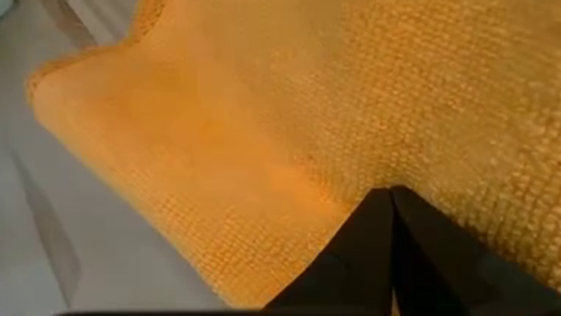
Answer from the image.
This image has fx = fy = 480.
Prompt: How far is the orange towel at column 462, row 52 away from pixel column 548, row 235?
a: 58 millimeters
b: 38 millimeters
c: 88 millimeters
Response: b

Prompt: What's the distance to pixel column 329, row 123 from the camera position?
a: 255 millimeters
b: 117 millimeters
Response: b

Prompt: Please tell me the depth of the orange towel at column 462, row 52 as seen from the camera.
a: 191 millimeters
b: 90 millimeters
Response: b

